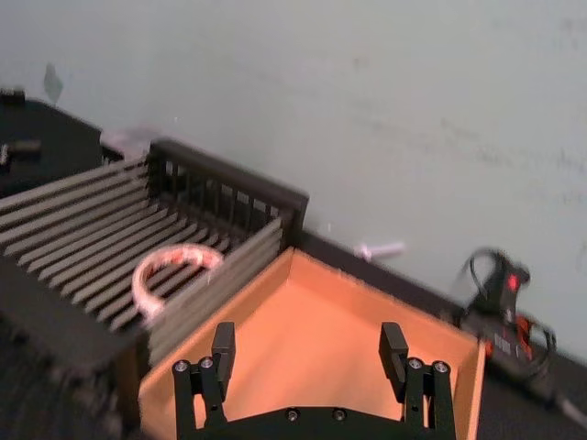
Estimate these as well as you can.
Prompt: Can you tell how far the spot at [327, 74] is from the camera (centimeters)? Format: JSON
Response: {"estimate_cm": 41.3}

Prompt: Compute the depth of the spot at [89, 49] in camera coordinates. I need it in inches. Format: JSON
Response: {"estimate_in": 24.6}

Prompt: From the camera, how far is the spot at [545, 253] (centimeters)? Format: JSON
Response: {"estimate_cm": 36.0}

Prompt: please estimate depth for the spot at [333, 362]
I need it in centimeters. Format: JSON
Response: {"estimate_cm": 31.9}

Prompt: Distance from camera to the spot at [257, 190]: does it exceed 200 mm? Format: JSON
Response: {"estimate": true}

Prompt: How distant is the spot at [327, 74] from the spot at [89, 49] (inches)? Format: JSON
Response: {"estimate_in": 18.6}

